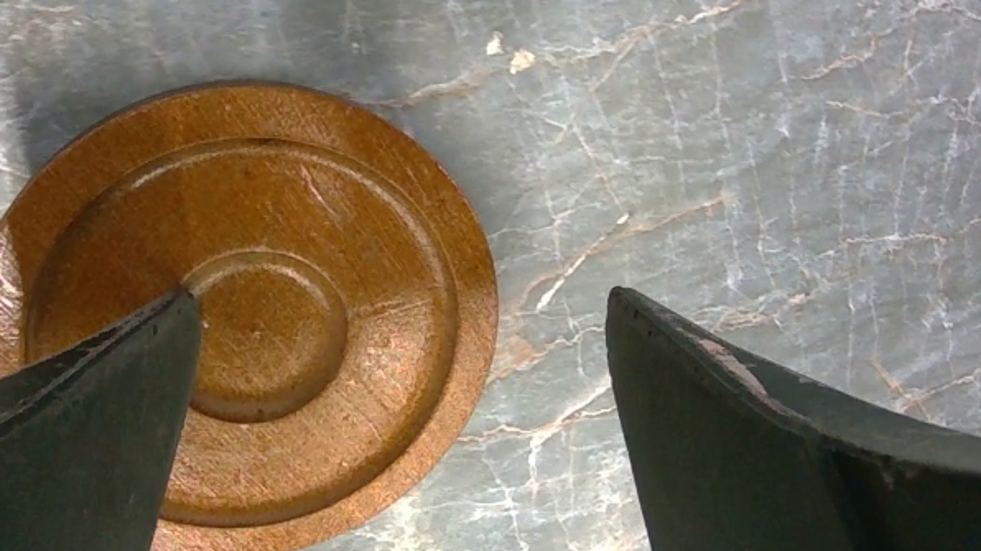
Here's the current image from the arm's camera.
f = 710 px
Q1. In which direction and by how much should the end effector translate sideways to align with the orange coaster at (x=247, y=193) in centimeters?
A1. Left 3.0 centimetres

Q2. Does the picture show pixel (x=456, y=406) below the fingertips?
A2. Yes

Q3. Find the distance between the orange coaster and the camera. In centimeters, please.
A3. 14.5 centimetres

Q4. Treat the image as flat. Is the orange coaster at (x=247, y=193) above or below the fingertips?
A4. Above

